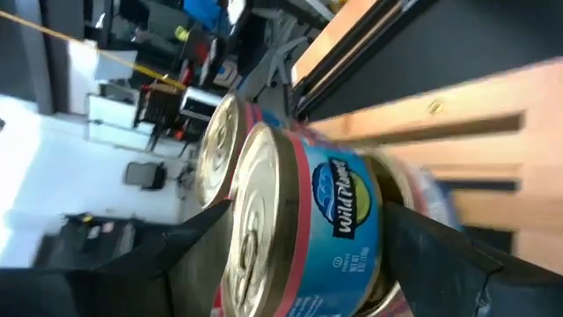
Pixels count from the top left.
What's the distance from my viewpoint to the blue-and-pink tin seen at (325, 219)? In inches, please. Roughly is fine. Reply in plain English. Around 4 inches.
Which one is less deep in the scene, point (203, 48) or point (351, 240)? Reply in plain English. Point (351, 240) is nearer.
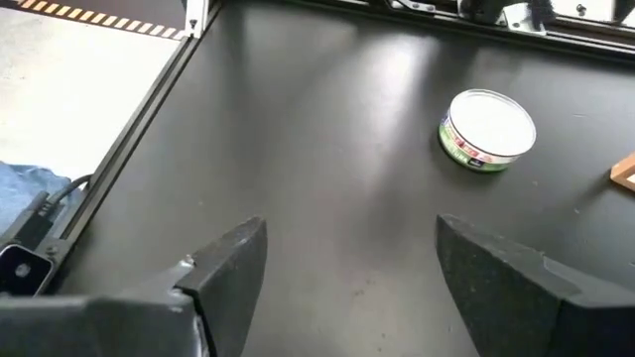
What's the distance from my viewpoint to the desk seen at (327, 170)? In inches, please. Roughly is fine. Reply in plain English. Around 12 inches.
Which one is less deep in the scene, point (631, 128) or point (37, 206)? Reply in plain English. Point (37, 206) is nearer.
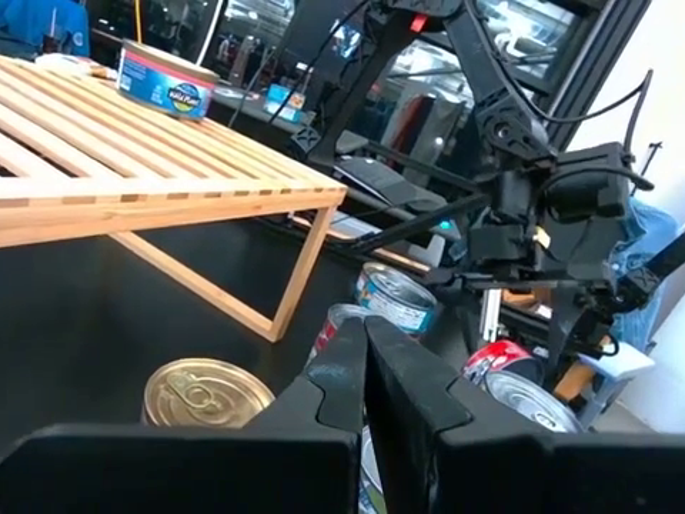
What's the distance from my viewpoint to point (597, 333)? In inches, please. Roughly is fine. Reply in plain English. Around 29 inches.
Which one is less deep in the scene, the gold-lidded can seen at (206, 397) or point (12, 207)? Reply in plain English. Point (12, 207) is nearer.
